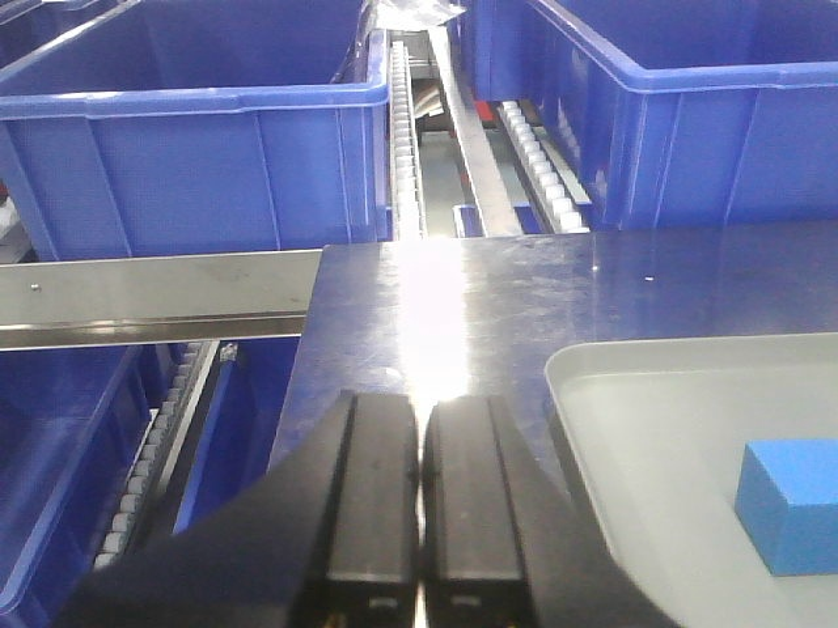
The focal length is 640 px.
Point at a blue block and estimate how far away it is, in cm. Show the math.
Location: (790, 505)
Edges: (786, 440), (786, 575)
Span in pixels = 575 − 440 = 135 px
Real span ≈ 4.6 cm
Distance = focal length × real span / span in pixels = 640 × 4.6 / 135 = 21.8 cm
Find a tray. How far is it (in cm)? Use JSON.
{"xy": [630, 406], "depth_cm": 35.1}
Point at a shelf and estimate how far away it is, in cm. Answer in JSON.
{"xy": [144, 296], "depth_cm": 62.1}
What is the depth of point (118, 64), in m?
0.811
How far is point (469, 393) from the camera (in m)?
0.376
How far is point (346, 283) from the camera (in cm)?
51.4
